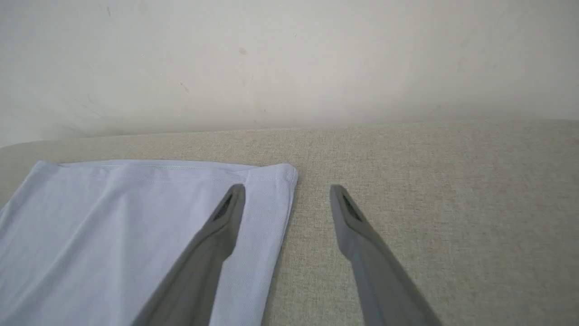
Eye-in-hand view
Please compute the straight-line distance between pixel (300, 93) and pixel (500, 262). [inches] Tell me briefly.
Somewhere around 11.5 in.
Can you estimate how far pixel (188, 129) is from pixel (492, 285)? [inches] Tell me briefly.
Approximately 19.0 in.
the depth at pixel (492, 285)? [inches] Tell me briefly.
Looks like 6.0 in.
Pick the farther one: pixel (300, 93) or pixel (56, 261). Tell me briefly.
The farther one is pixel (300, 93).
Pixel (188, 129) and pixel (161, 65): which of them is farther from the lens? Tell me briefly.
Pixel (188, 129) is the farther one.
